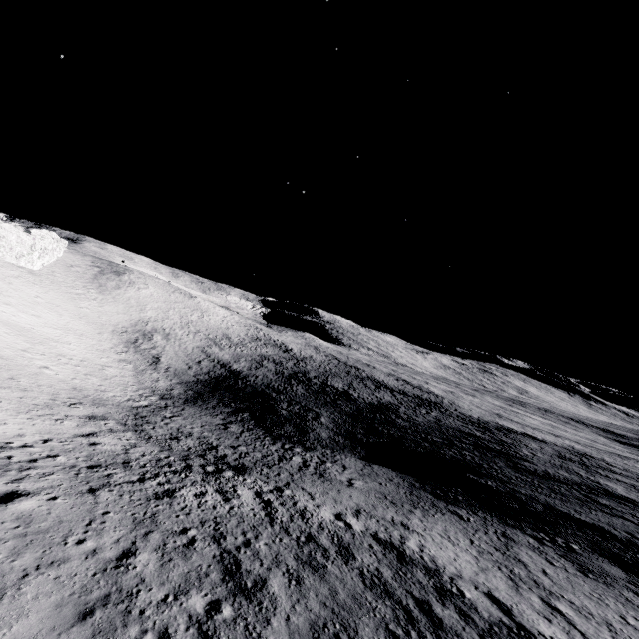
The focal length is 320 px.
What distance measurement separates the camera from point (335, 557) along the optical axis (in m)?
14.0

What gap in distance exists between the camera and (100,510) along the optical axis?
12945 millimetres

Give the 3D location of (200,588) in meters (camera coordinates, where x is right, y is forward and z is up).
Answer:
(-3.71, 9.93, -8.36)

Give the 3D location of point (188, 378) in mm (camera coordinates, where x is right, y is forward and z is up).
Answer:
(-23590, 57406, -10674)

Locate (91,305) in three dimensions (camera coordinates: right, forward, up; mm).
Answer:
(-46057, 64500, 2923)

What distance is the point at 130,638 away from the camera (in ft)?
24.8

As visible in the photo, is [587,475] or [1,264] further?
[1,264]

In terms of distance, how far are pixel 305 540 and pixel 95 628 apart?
30.2ft

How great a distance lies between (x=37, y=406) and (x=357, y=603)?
27819 millimetres

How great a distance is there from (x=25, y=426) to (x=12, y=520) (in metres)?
12.9

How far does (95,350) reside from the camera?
51250 millimetres

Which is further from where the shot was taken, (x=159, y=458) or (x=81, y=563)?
(x=159, y=458)

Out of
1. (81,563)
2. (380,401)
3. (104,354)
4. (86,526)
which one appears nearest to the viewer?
(81,563)

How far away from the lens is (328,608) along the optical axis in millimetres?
10492

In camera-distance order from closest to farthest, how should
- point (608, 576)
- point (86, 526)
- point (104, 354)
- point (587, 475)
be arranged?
point (86, 526)
point (608, 576)
point (587, 475)
point (104, 354)

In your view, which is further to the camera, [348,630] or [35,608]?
[348,630]

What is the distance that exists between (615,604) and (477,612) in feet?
27.6

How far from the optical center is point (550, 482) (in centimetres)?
3391

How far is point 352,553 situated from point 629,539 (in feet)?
75.5

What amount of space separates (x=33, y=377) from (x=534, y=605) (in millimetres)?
42862

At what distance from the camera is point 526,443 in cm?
5209

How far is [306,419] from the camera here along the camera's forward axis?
47031mm

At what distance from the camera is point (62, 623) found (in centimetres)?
748
